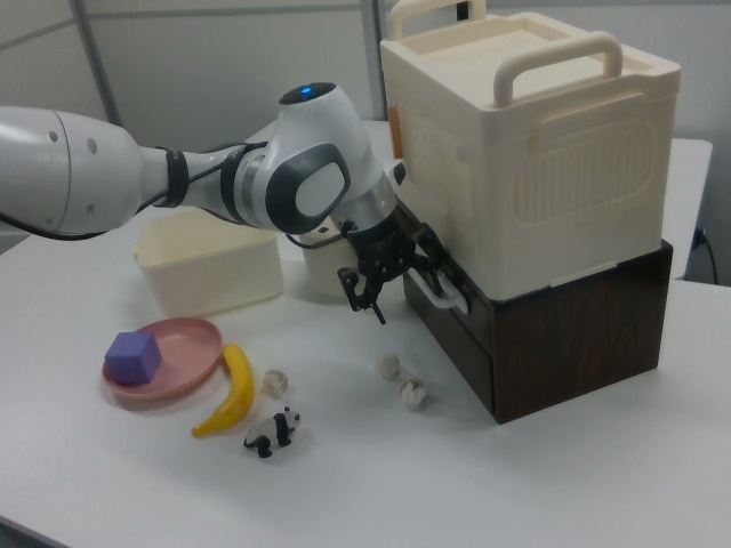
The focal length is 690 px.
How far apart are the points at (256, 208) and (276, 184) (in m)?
0.04
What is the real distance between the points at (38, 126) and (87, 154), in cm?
4.3
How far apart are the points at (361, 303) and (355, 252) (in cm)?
8.2
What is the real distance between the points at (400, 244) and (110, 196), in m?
0.39
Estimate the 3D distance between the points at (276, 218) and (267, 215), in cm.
1.0
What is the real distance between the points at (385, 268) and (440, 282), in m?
0.10
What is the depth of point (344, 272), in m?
0.93
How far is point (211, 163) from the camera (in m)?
0.81
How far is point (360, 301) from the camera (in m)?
0.94
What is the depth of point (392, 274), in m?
0.94
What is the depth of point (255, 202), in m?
0.76
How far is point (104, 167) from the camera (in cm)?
59.4
